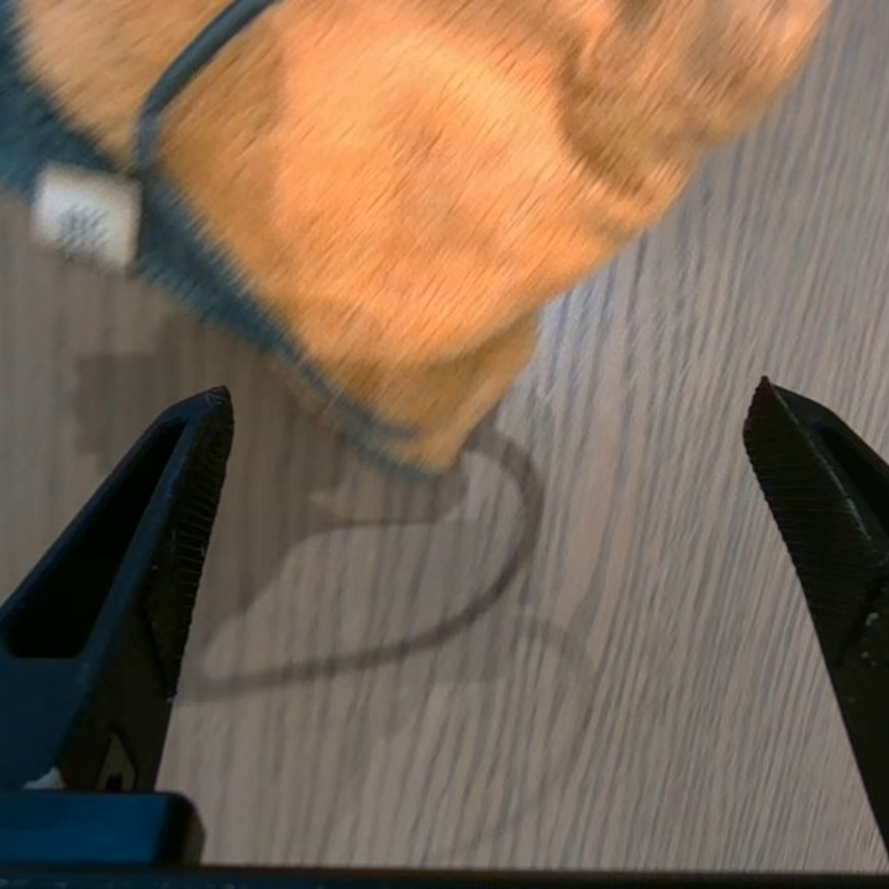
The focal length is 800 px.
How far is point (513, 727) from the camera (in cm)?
26.3
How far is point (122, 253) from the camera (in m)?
0.194
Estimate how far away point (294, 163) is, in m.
0.165
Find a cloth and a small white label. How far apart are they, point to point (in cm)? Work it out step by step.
Cloth: at (364, 195), depth ≈ 16.5 cm
Small white label: at (85, 201), depth ≈ 18.7 cm
Gap across the image ≈ 6.8 cm
Depth gap = 18.7 − 16.5 = 2.2 cm
Straight-line distance = √(gap across the image² + depth gap²) = √(6.8² + 2.2²) = 7.1 cm
